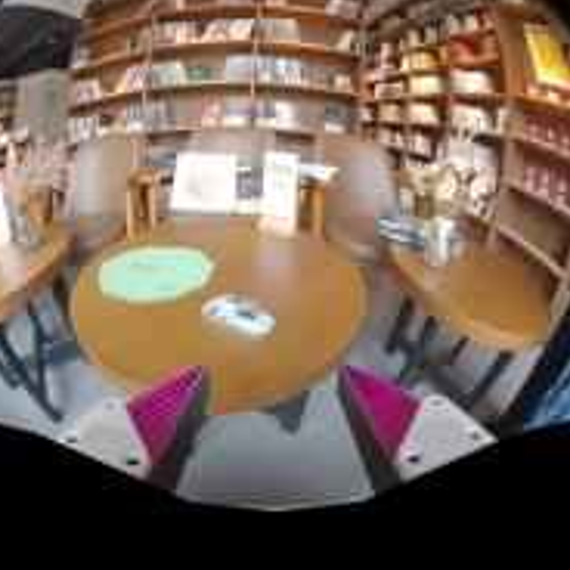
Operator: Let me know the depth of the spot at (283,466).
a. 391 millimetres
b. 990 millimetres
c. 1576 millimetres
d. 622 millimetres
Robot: d
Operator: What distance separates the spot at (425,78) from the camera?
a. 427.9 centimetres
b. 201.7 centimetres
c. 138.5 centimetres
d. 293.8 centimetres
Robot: b
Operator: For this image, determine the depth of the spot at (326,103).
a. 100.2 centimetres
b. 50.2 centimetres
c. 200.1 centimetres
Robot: c
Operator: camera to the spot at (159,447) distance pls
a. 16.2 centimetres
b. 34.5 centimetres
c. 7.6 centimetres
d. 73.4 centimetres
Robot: c
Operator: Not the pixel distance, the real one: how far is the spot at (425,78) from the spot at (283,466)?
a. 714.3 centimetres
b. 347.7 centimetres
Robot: b
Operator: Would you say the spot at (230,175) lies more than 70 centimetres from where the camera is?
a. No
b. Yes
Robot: b
